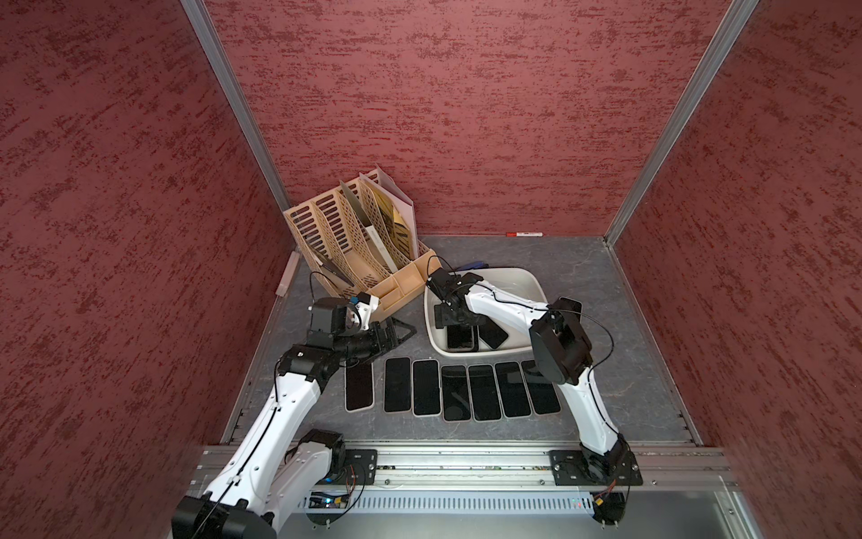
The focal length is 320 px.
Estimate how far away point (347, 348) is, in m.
0.640
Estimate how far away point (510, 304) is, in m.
0.627
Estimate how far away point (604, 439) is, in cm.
63.2
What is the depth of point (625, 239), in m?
1.190
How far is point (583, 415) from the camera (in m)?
0.617
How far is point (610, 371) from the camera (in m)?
0.911
